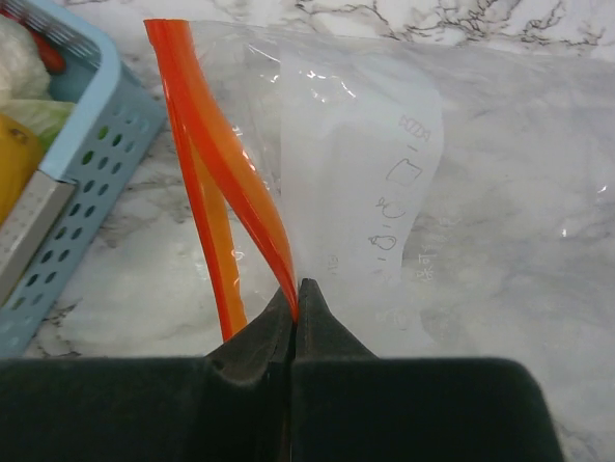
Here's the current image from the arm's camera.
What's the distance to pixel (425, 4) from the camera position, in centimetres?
25.8 cm.
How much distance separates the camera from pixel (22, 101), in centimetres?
I'd estimate 20.2 cm.
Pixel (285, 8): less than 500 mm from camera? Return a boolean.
True
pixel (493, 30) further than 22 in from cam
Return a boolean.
False
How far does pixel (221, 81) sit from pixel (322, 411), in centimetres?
Estimated: 25.9 cm.
